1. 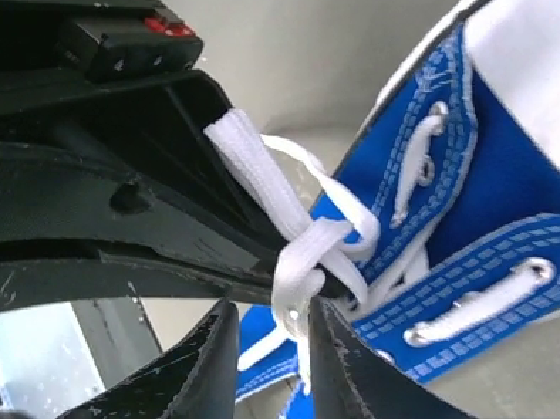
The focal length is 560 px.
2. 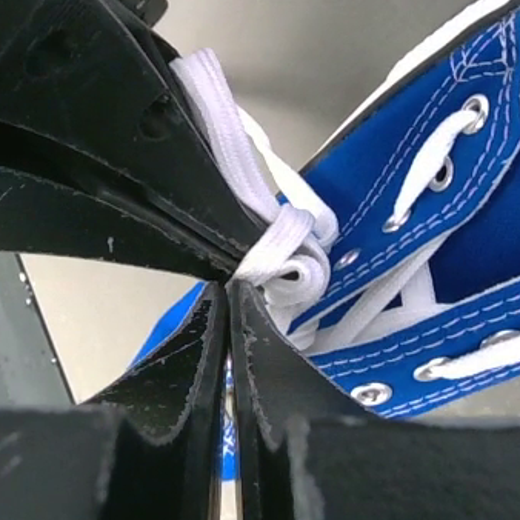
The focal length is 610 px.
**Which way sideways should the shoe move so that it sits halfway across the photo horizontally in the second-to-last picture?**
left

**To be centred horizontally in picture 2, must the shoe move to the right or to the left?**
left

